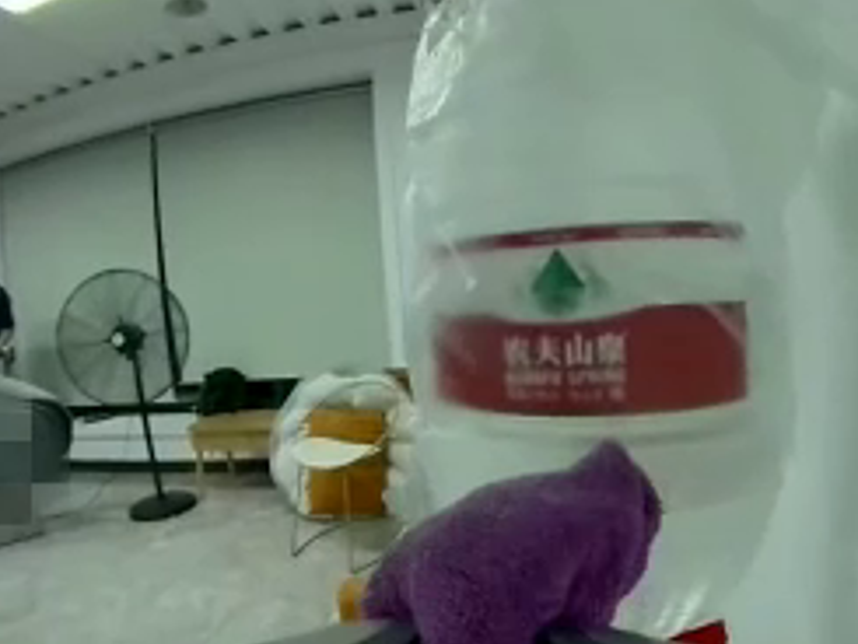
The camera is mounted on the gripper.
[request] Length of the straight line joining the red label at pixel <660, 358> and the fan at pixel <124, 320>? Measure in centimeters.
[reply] approximately 329.5 centimeters
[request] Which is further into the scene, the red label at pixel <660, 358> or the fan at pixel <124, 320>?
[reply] the fan
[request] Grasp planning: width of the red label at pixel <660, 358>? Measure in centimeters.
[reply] approximately 4.8 centimeters
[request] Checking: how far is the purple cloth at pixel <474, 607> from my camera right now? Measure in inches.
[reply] approximately 3.9 inches
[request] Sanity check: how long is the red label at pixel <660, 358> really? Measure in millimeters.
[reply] approximately 172 millimeters
